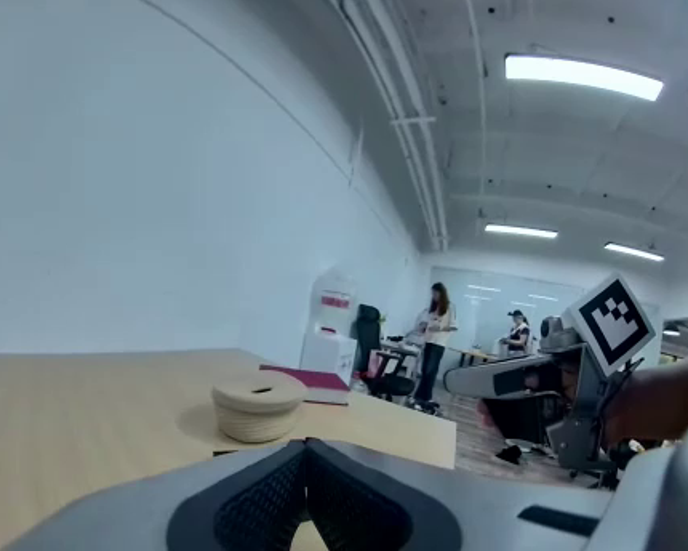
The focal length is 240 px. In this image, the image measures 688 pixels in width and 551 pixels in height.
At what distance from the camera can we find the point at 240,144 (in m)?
1.08

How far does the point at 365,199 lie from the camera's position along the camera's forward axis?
8.229ft

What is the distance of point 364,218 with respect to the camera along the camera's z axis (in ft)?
8.18

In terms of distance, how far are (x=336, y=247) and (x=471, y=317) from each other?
13.373 ft

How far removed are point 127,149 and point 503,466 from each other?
10.339 ft

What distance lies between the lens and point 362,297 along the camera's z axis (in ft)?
8.49

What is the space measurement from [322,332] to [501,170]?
4369 millimetres

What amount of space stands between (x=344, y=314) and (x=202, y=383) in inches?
46.79

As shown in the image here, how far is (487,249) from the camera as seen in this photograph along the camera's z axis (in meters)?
5.06

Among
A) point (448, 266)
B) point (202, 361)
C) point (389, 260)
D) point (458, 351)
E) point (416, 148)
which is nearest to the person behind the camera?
point (202, 361)

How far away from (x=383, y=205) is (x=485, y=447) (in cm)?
287.8

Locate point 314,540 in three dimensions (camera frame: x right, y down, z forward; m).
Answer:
(-0.019, 0.309, 0.182)

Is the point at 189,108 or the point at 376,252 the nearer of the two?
the point at 189,108

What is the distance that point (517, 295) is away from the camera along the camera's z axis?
4609 mm

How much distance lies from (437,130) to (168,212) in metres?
3.62

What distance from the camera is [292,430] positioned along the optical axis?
445 mm

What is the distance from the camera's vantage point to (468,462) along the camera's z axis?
1.65 m

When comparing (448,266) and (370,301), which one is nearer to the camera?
(370,301)

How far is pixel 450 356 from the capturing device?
14.995 feet

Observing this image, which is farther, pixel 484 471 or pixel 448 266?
pixel 448 266

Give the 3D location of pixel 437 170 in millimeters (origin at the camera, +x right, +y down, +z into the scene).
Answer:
(1085, -1213, 2756)

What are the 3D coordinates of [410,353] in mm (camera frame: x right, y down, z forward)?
(737, 816, 2536)

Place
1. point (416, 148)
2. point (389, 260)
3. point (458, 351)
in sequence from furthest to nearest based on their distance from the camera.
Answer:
1. point (458, 351)
2. point (389, 260)
3. point (416, 148)
